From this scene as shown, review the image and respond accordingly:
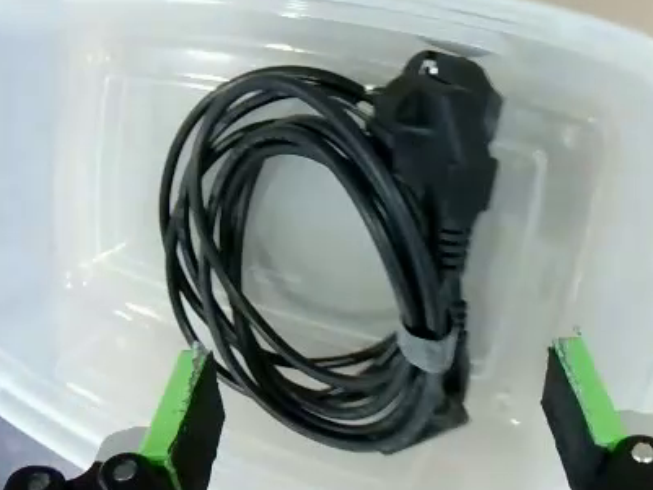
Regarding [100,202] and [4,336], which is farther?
[100,202]

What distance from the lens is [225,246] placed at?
0.292 m

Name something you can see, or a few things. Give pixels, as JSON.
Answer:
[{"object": "stored cable", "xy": [390, 236]}]

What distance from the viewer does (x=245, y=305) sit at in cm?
28.8

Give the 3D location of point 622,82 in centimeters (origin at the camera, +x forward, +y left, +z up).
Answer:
(14.1, -8.0, 4.4)

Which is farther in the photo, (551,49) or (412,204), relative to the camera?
(412,204)

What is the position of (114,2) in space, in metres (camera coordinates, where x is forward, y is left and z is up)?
(0.200, 0.082, 0.089)

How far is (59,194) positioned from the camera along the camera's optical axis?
0.331 meters

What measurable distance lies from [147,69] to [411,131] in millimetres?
183

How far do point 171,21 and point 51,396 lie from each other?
202mm

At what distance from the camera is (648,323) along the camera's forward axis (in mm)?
153

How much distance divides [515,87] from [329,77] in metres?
0.081

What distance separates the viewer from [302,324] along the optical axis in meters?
0.312

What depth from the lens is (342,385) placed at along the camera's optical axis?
260 mm

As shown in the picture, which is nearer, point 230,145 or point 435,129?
point 435,129

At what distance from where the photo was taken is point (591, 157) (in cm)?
24.1

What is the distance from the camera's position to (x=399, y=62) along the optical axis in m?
0.252

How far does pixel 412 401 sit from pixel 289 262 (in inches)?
4.21
